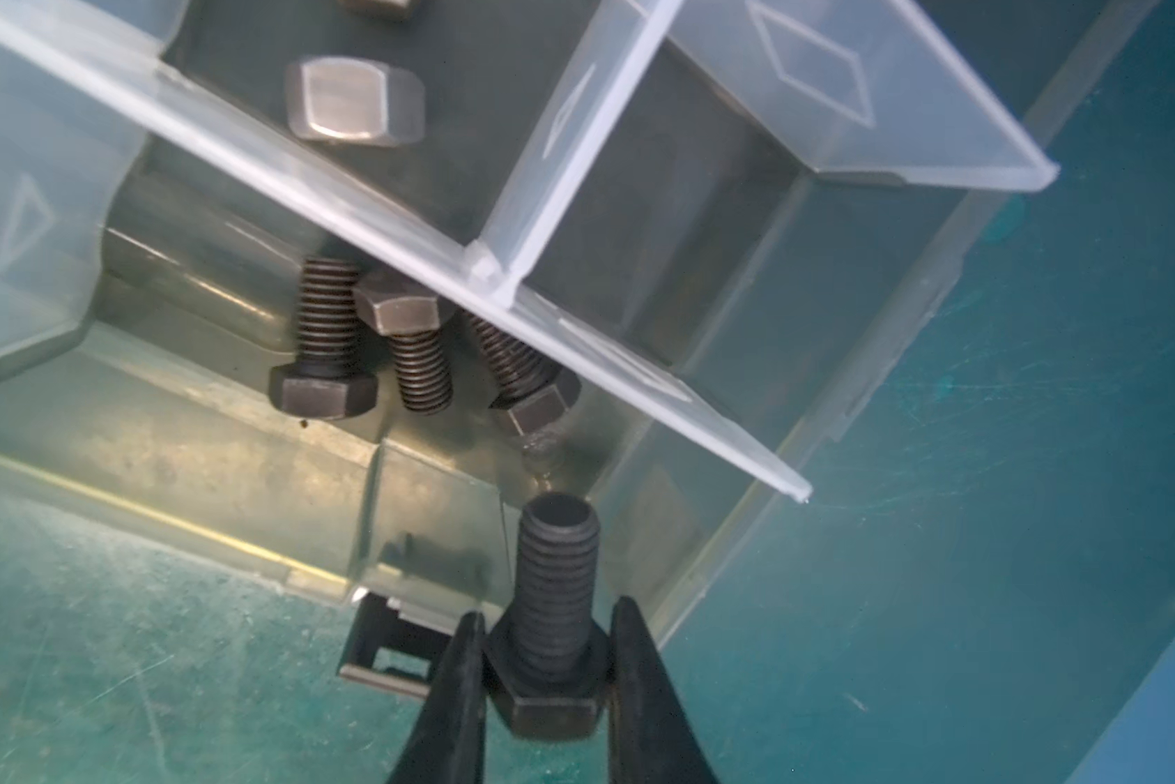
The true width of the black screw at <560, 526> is 0.5 in.
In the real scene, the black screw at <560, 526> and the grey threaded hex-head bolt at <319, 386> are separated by 2.6 in, point to point.
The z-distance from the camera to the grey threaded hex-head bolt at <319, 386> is 4.2 in.
